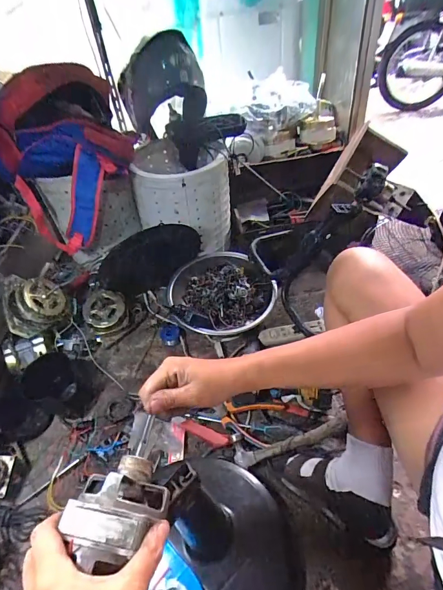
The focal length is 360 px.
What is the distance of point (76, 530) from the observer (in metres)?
0.289

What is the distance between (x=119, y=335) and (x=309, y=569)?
0.670 metres

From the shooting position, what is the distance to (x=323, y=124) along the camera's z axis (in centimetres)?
123.5

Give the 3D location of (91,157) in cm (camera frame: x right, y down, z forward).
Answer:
(-28.9, -30.7, 80.6)

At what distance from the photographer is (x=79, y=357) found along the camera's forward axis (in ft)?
3.041

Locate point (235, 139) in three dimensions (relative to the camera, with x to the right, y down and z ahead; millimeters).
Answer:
(43, -479, 1118)

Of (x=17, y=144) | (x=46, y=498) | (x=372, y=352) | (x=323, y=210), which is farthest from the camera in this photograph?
(x=323, y=210)

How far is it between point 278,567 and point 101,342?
642 millimetres

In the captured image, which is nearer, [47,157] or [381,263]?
[381,263]

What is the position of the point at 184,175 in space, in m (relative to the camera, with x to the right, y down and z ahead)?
(-0.092, -0.297, 0.899)

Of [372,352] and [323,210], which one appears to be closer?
[372,352]

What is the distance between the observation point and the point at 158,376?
1.282 feet

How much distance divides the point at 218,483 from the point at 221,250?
64.9 cm

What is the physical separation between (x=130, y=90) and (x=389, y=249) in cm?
87.0

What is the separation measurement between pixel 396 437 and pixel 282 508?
24.6 cm

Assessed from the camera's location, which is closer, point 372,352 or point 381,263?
point 372,352

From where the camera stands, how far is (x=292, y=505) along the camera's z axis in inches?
26.36

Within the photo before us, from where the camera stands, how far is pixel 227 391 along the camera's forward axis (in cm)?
40.3

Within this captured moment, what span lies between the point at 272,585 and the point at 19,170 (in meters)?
1.061

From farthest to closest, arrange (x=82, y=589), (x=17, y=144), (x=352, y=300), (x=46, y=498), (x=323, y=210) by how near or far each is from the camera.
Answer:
1. (x=323, y=210)
2. (x=17, y=144)
3. (x=46, y=498)
4. (x=352, y=300)
5. (x=82, y=589)

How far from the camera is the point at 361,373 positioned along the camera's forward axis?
412 mm

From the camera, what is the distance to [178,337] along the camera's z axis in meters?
0.985

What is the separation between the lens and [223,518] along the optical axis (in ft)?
2.085
